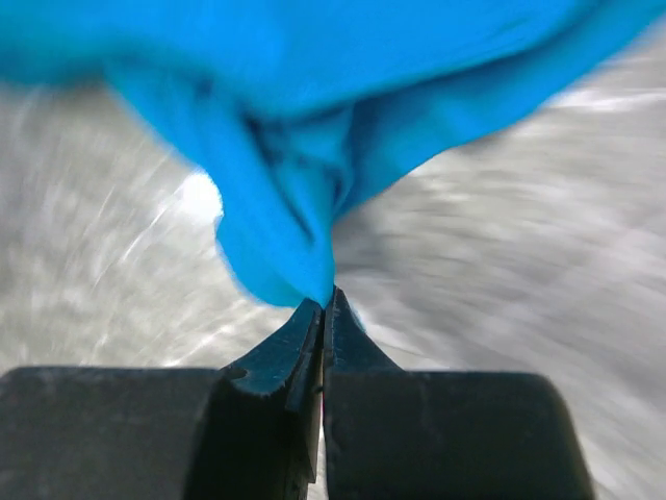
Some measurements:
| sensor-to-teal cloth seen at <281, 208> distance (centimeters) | 17.9 |
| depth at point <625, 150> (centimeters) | 18.0 |
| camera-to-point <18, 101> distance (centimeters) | 24.1 |
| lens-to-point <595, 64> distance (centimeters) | 17.7 |
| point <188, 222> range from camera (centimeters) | 23.0 |
